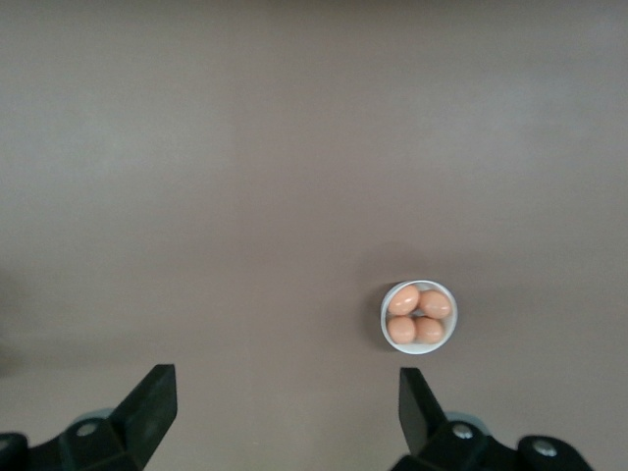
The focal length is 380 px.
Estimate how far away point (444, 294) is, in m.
0.60
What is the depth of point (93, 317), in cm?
58.3
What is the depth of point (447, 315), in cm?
61.7
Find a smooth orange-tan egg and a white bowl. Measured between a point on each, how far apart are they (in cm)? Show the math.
Smooth orange-tan egg: at (404, 301), depth ≈ 58.9 cm
White bowl: at (415, 348), depth ≈ 61.2 cm
Gap in the image plane ≈ 8.4 cm
Depth gap = 61.2 − 58.9 = 2.3 cm
Straight-line distance = √(gap in the image plane² + depth gap²) = √(8.4² + 2.3²) = 8.7 cm
